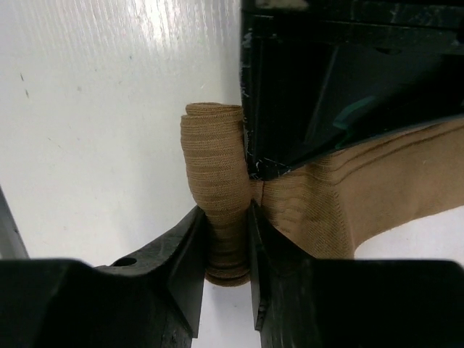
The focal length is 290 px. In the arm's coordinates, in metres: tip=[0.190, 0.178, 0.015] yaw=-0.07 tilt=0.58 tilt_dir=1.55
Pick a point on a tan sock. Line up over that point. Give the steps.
Tan sock: pixel (214, 166)
Going straight down, the gripper lands at: (227, 207)
Offset right in the picture ≈ -0.004 m
Offset up in the picture ≈ 0.029 m
Picture right, in the arm's axes = (cos(yaw), sin(yaw)) = (cos(-0.07), sin(-0.07)) = (0.998, -0.070)
Picture up, in the arm's axes = (-sin(yaw), cos(yaw)) = (0.070, 0.998)
Move = offset right × picture right + offset up × picture up = -0.004 × (0.998, -0.070) + 0.029 × (0.070, 0.998) = (-0.002, 0.029) m
Target = tip + move = (0.190, 0.178) + (-0.002, 0.029) = (0.188, 0.207) m
Distance to move = √((-0.002)² + 0.029²) = 0.029 m
Lined up already (within 0.02 m)? 0.029 ≥ 0.02, so no
